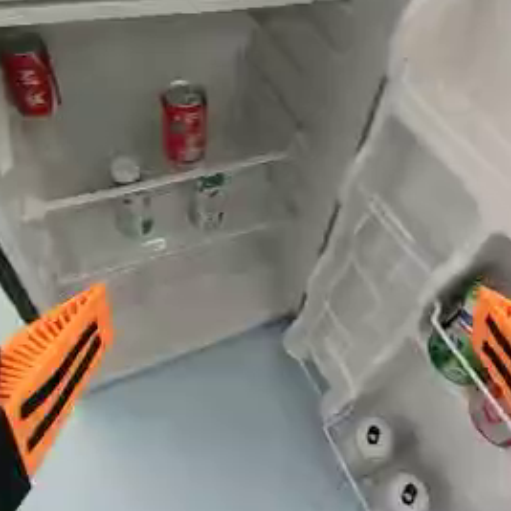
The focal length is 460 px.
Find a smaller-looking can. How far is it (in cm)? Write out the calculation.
Pixel: (182, 98)
Edges: (183, 81), (183, 165)
Apparent span = 165 − 81 = 84 px
True span ≈ 11.1 cm
Distance = focal length × true span ÷ apparent span = 460 × 11.1 ÷ 84 = 60.8 cm
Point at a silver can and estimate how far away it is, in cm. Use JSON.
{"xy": [134, 221], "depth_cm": 71.3}
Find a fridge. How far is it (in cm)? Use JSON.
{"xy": [429, 48], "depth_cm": 38.7}
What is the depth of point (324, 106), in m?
0.638
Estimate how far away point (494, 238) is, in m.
0.375
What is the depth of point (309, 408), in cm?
84.2
